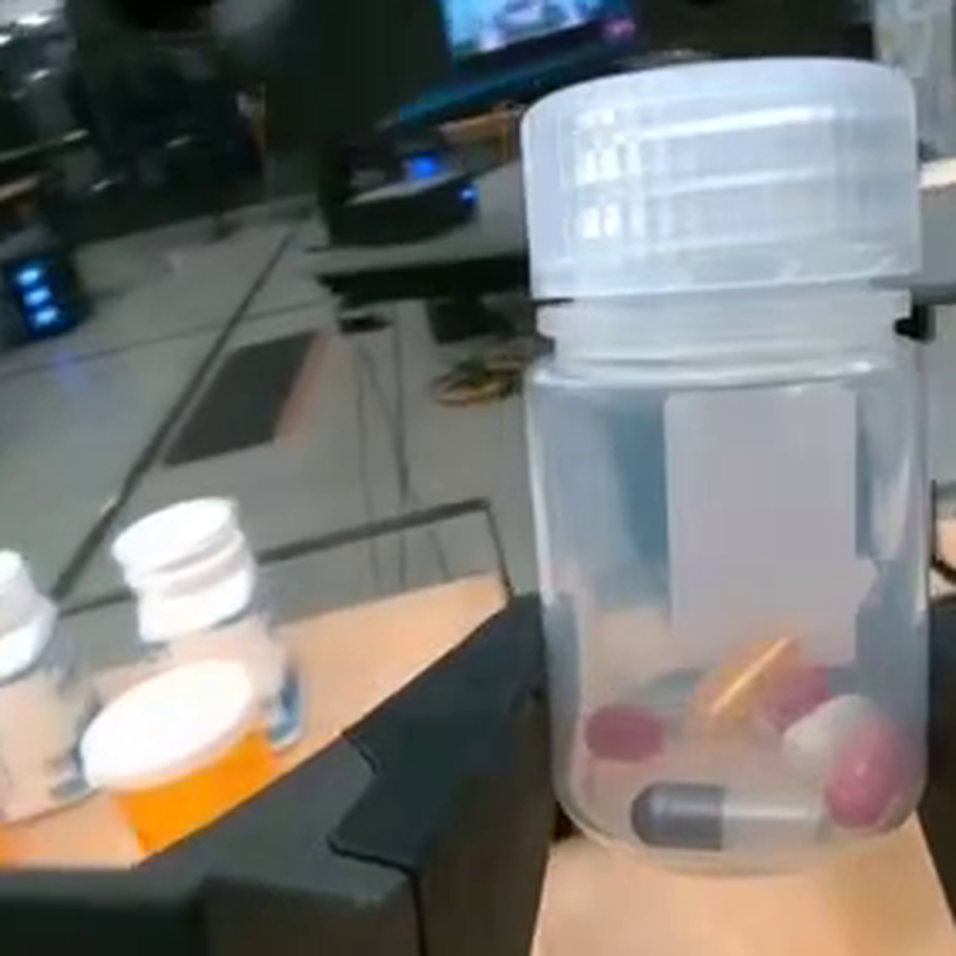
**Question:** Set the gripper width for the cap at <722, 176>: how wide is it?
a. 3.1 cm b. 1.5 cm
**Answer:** b.

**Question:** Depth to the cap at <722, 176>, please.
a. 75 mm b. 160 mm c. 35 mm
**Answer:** a.

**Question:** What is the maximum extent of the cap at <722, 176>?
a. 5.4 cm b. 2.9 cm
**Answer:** b.

